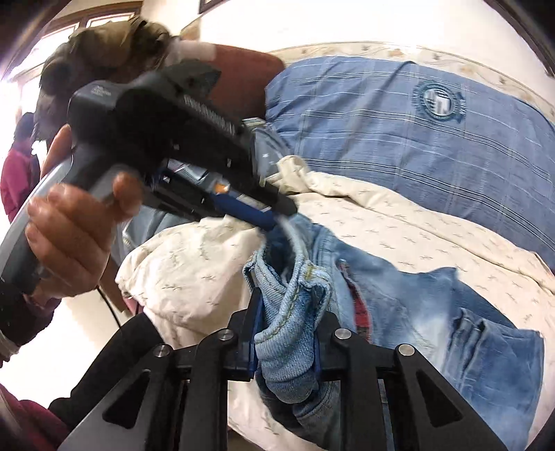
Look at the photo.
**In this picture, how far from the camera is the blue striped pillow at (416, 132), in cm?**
41.9 centimeters

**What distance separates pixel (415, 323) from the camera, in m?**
0.170 meters

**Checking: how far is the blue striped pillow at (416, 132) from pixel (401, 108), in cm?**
7.7 centimeters

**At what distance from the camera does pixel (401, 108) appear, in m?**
0.424 meters

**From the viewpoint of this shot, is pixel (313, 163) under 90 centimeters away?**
Yes

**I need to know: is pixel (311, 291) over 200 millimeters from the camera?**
No

